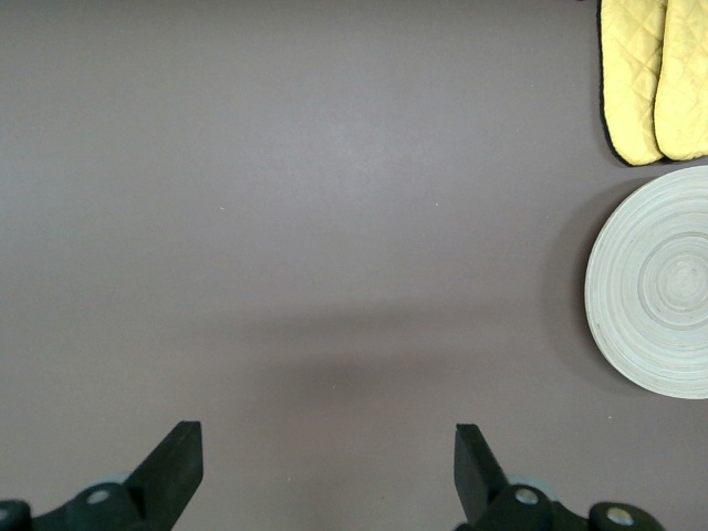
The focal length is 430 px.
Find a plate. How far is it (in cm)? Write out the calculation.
Position in the image: (647, 266)
Edge pixels: (646, 184), (646, 387)
Apparent size = 387 - 184 = 203 px
Actual size ≈ 26.8 cm
Distance = focal length × actual size / apparent size = 430 × 26.8 / 203 = 56.8 cm
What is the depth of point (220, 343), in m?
0.573
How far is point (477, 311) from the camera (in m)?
0.571
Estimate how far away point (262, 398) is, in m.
0.583
